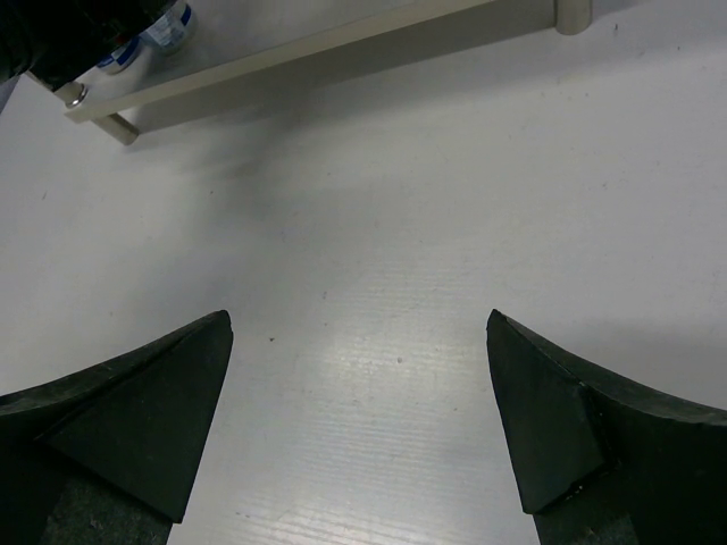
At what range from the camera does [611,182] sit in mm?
263

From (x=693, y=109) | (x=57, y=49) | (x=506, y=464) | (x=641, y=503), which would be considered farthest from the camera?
(x=57, y=49)

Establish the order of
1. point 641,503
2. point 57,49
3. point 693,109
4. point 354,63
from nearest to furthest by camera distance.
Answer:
point 641,503
point 693,109
point 57,49
point 354,63

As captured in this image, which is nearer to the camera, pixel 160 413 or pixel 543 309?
pixel 160 413

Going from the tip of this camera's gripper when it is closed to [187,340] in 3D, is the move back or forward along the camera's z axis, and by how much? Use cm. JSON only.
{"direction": "back", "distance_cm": 3.0}

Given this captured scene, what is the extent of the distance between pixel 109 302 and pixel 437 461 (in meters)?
0.330

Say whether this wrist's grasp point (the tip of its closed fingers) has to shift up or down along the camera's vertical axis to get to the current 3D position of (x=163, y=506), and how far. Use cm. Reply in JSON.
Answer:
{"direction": "down", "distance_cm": 3.8}

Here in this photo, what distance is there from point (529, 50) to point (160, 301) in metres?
0.355

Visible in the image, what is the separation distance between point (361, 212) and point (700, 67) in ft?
0.755

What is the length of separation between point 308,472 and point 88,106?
40.6 cm

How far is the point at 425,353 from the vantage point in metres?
0.270

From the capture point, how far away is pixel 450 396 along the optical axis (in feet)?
0.835

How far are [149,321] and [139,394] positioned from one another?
31.6cm

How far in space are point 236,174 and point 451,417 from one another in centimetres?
28.2

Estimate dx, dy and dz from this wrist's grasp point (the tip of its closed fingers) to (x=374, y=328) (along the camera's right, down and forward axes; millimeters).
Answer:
(6, 19, 140)

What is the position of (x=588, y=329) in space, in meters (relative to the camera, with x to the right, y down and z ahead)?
(0.116, 0.032, 0.239)

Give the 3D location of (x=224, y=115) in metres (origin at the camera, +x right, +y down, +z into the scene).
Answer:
(-0.148, -0.155, 0.443)

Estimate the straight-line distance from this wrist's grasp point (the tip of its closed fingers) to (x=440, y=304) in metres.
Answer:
0.137

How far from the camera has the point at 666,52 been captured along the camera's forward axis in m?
0.280

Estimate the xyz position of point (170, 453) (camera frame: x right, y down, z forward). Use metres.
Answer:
(-0.049, 0.045, 0.108)

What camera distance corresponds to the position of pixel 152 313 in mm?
378

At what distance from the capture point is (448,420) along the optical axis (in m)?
0.250

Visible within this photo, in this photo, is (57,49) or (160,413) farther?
(57,49)

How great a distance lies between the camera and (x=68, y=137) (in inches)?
22.10

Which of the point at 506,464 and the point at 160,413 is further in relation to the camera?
the point at 506,464

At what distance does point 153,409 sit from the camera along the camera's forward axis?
0.100 m

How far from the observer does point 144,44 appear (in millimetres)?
429
